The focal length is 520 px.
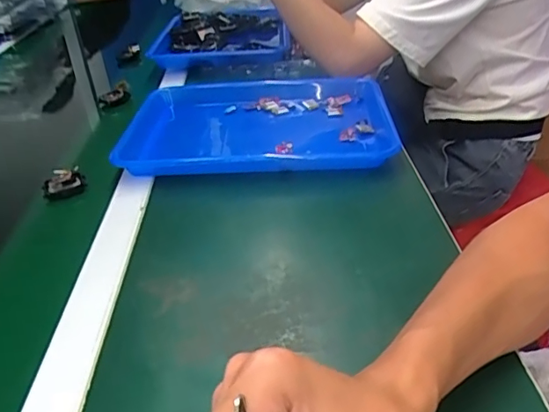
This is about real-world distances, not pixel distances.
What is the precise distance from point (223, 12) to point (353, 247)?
76.2 centimetres

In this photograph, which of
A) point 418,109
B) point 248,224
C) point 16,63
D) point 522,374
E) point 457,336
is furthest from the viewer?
point 16,63

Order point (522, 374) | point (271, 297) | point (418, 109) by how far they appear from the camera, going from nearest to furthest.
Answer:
point (522, 374) → point (271, 297) → point (418, 109)

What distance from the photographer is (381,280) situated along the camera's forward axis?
43.1 centimetres

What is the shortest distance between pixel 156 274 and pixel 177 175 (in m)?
0.17

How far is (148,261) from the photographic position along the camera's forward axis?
48.4 centimetres

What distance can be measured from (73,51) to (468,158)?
3.786 ft

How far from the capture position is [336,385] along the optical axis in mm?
237

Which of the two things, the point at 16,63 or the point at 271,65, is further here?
the point at 16,63

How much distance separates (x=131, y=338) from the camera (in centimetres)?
40.0

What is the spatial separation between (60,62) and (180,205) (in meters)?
1.11

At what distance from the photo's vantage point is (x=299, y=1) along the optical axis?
3.076 feet

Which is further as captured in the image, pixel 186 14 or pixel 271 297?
pixel 186 14

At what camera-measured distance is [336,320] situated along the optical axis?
1.292 feet

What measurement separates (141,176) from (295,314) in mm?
286

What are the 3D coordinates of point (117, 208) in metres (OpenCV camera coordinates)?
(-0.171, 0.002, 0.569)

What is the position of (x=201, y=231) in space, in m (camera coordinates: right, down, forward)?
(-0.073, 0.025, 0.529)

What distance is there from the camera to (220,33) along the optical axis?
1.01 meters

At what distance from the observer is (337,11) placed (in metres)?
1.07

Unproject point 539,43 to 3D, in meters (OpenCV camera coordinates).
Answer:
(0.430, -0.263, 0.849)

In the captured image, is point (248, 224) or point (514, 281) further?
point (248, 224)

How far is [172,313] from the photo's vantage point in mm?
423

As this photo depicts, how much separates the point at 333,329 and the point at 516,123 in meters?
0.68
